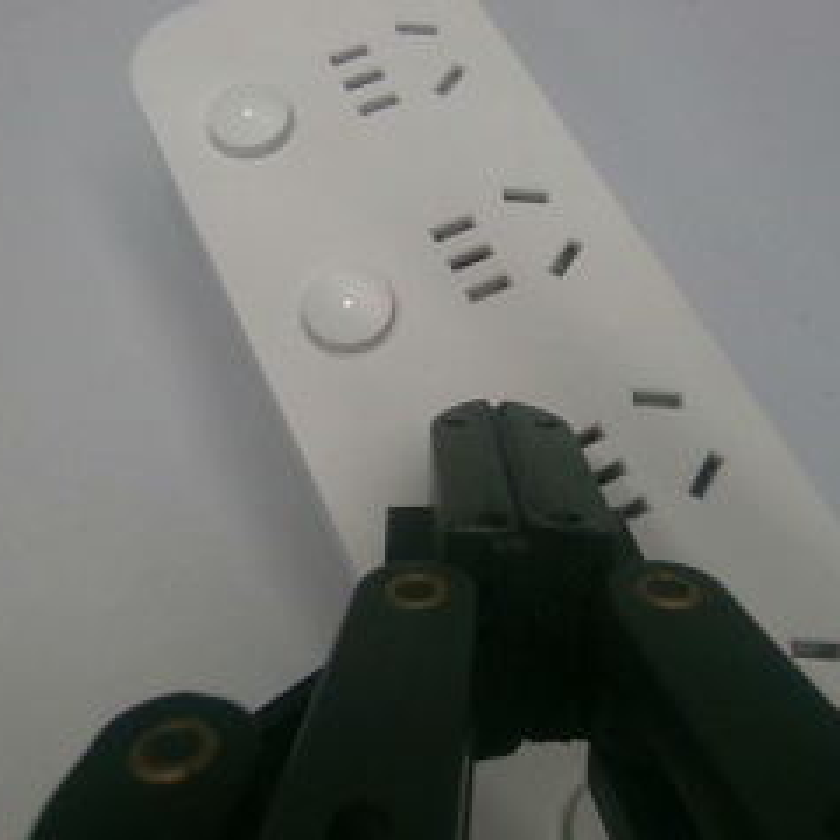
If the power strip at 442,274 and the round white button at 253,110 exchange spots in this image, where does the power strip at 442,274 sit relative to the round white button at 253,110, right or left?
Left

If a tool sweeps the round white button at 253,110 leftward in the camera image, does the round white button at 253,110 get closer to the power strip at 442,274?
No

